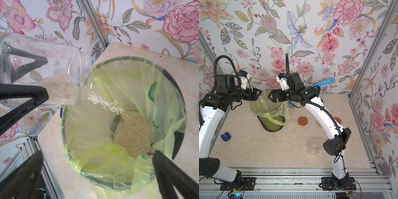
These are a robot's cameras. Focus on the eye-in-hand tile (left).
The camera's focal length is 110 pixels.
1. Estimate the sideways and vertical offset of the lined bin at <169, 78> from the gripper's line of sight. (Unit: millimeters) Just the number. Use signs: + is right and up.
117, 29
2. Could you work out how far sideways the hand must move to line up with the tilted jar at <38, 68> (millimeters)? Just the number. Count right as positive.
-62
3. In the wrist-mounted camera's frame, is an up or a down shift needed to point at the tilted jar at <38, 68>?
up
4. Tell me the along-axis distance from the gripper's tips to the lined bin at <169, 78>. (Unit: millimeters) Just the number.
113
5. What's the approach-axis offset to the tilted jar at <38, 68> from the fingertips (millimeters)? Just the number.
51
